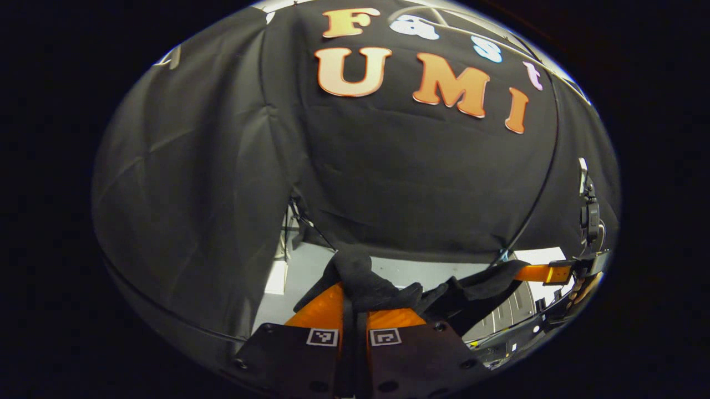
The point at (x=444, y=113) sits 25.9 inches from the camera.
Comparing how far the point at (x=331, y=159) and the point at (x=356, y=223) are from the camera, the farther is the point at (x=356, y=223).
The distance from the camera to the point at (x=354, y=202) is 41.5 inches.
The distance between the lens and the point at (x=279, y=146) is 34.6 inches.
By my estimate, the point at (x=287, y=243) is 48.7 inches from the camera.
The point at (x=305, y=220) sits 47.4 inches from the camera.
The point at (x=331, y=159) and the point at (x=305, y=220) are 21.4 inches apart.
The segment joining the point at (x=354, y=202) and the point at (x=279, y=146) has a length of 22.7 inches.
